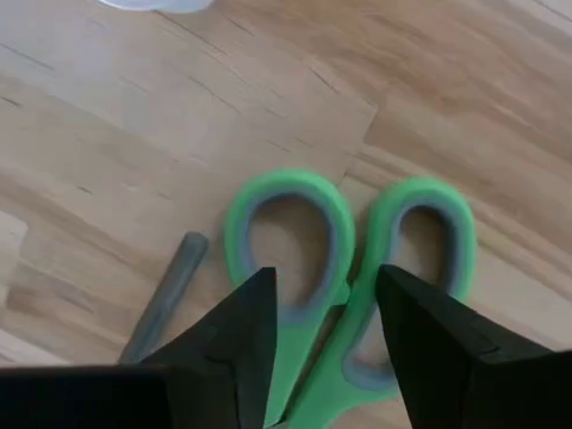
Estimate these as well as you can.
Given 8 in, is the grey pen near x=161, y=296 nearer the camera than that? True or false? True
At what distance from the camera does the spot at x=24, y=128 appear? 4.9 in
How far off is the green-handled scissors near x=349, y=280 from whoever took this picture? 4.8 in
So how far is the green-handled scissors near x=349, y=280 from the spot at x=364, y=39? 2.8 in
Pick the nearer of the spot at x=418, y=317 and the spot at x=19, y=187. The spot at x=418, y=317
So how far away from us is the spot at x=26, y=39 in this picture? 4.6 in
From this vantage point, how far off is the spot at x=364, y=39? 4.2 in
